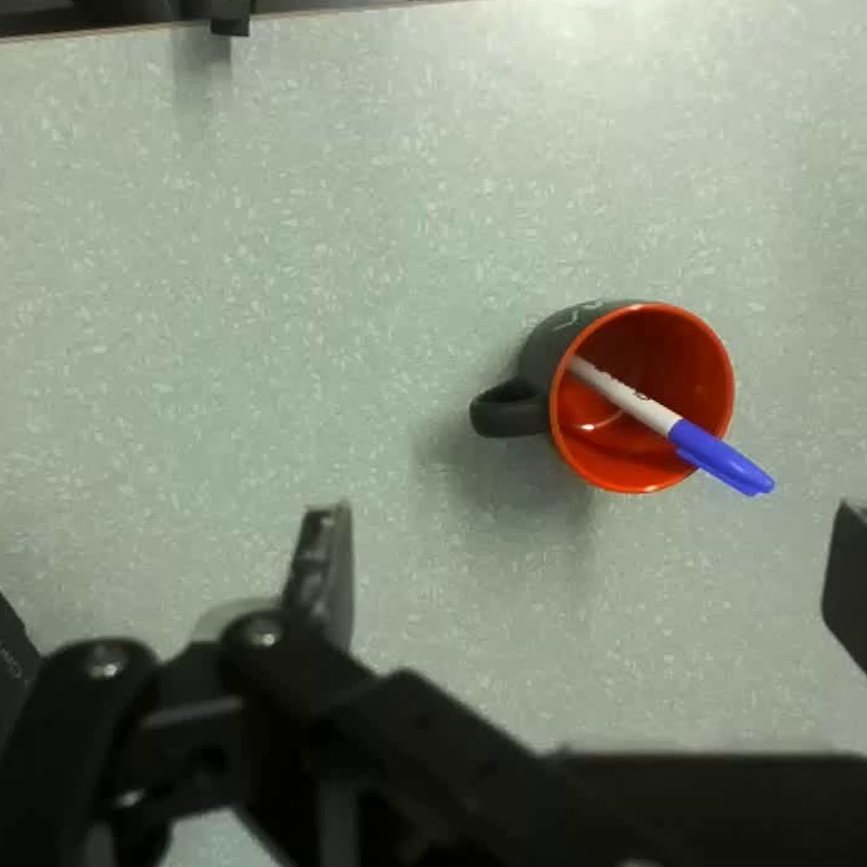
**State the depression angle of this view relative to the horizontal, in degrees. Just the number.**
72

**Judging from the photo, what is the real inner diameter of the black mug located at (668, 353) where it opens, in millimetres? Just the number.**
81

